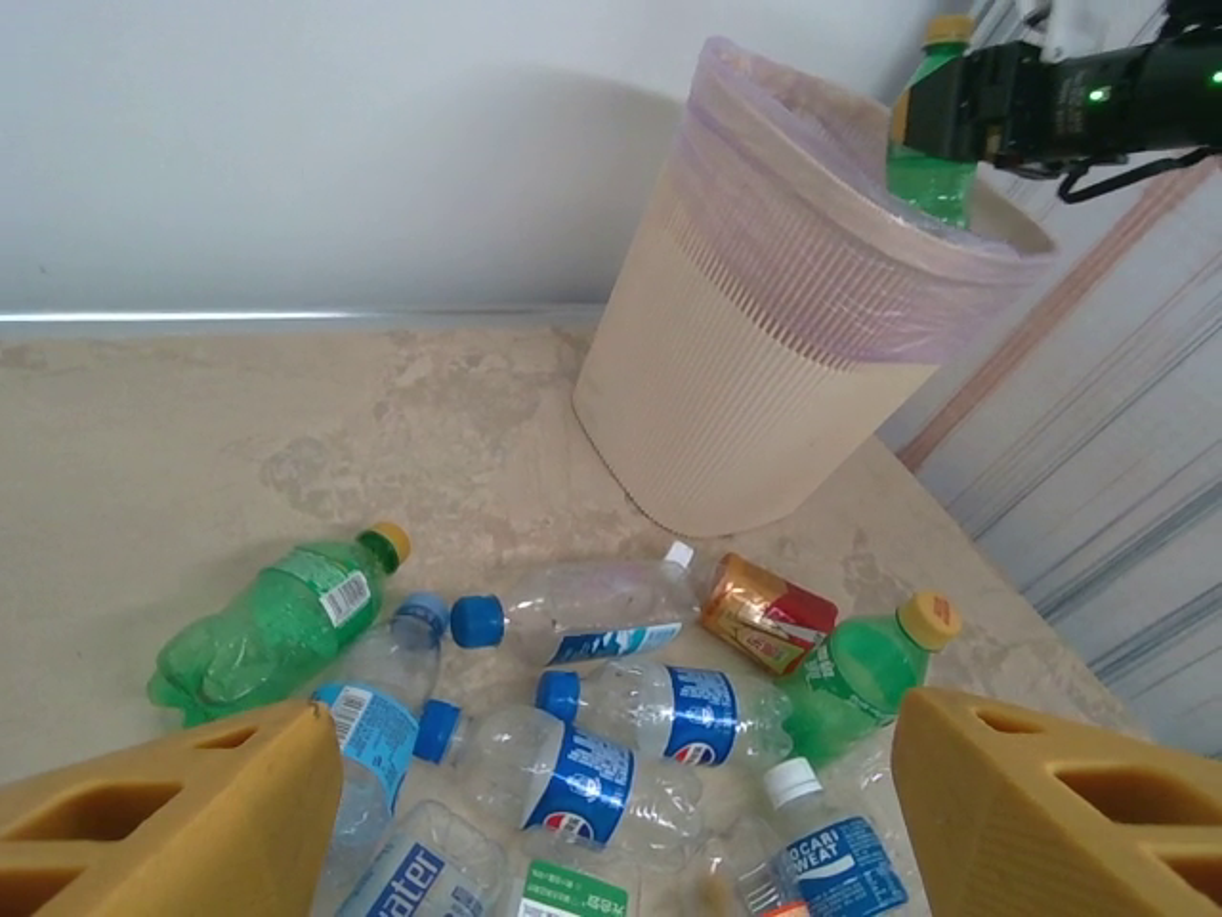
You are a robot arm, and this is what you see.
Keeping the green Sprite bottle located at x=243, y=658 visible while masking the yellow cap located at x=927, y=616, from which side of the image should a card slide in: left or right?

right

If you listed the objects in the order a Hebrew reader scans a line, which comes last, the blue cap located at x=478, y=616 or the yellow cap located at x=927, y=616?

the blue cap

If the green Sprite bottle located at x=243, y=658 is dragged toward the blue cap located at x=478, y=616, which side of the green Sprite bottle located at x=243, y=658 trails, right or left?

left

